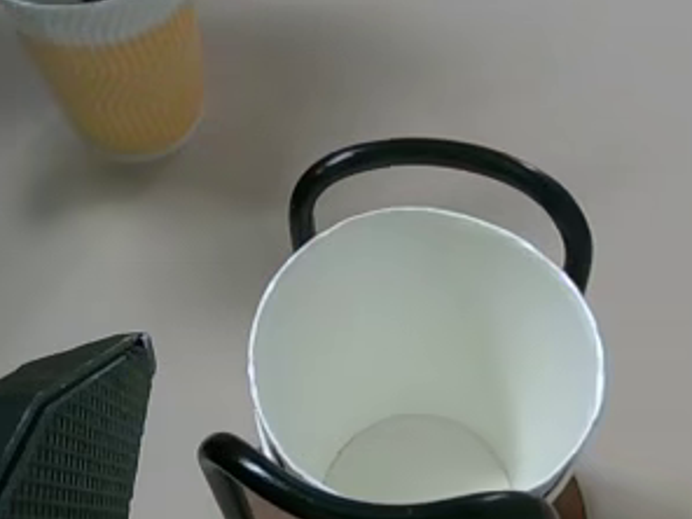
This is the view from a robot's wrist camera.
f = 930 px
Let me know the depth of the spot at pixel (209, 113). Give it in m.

The range from the camera to the spot at pixel (209, 113) is 0.38 m.

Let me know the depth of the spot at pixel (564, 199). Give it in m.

The range from the camera to the spot at pixel (564, 199) is 0.21 m.

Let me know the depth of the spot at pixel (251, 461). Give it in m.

The range from the camera to the spot at pixel (251, 461) is 0.17 m.

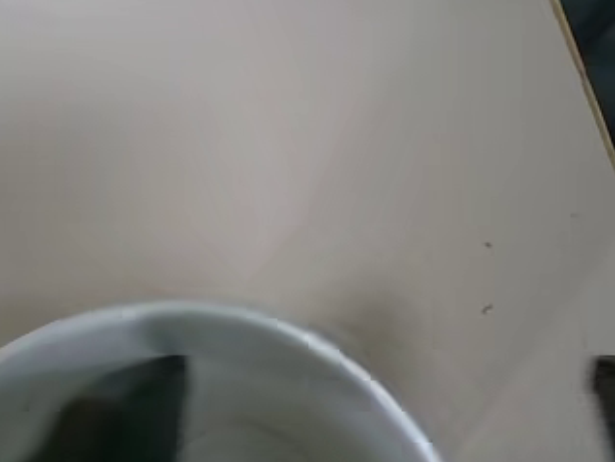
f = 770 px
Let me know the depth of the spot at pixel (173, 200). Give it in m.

The range from the camera to the spot at pixel (173, 200) is 0.18 m.

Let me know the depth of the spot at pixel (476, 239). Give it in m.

The range from the camera to the spot at pixel (476, 239) is 0.18 m.

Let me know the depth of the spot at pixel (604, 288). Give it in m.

The range from the camera to the spot at pixel (604, 288) is 0.18 m.

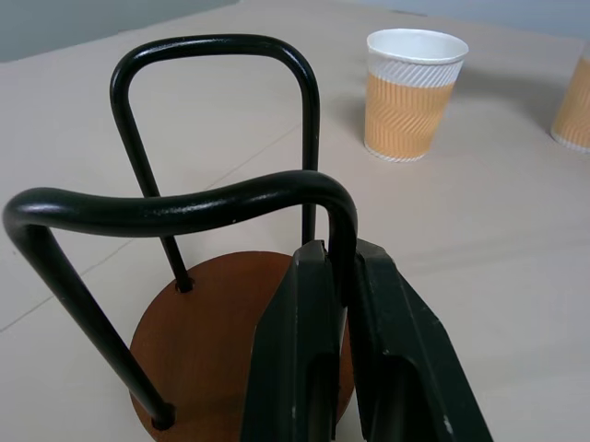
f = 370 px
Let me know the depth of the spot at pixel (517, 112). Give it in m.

The range from the camera to the spot at pixel (517, 112) is 0.36 m.

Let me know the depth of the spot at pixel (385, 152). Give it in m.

The range from the camera to the spot at pixel (385, 152) is 0.30 m.

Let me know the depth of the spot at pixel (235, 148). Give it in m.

The range from the camera to the spot at pixel (235, 148) is 0.32 m.

